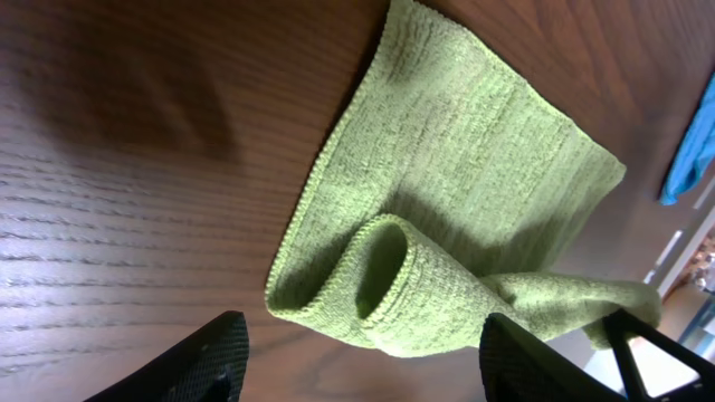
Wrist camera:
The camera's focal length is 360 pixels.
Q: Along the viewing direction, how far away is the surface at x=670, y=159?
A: That's 45.9 cm.
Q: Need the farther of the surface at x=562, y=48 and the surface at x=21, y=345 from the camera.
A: The surface at x=562, y=48, I'd say.
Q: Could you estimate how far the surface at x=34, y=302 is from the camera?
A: It's roughly 11.0 cm from the lens.
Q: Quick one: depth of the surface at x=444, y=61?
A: 15.5 cm from the camera.
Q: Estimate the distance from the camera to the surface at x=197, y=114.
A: It's 11.2 cm away.
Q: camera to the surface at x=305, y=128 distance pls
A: 13.6 cm or so.
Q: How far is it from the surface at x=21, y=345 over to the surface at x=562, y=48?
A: I'd say 28.0 cm.
